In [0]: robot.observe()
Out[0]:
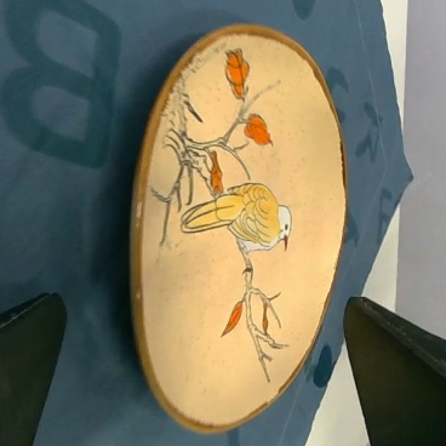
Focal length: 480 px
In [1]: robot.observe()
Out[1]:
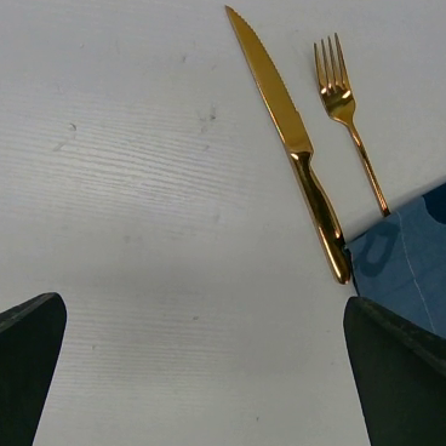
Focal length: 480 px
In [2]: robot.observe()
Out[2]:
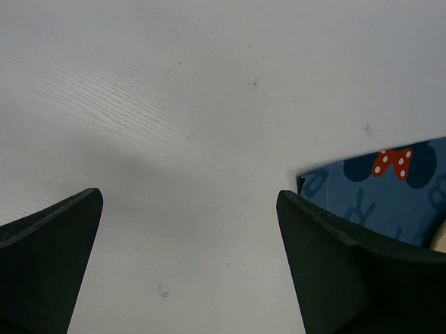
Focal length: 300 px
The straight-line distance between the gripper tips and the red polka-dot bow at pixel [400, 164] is 42.8 centimetres.
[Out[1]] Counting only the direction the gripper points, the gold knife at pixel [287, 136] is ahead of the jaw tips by 19.9 centimetres.
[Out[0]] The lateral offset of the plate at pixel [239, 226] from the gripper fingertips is 1.4 centimetres to the right.
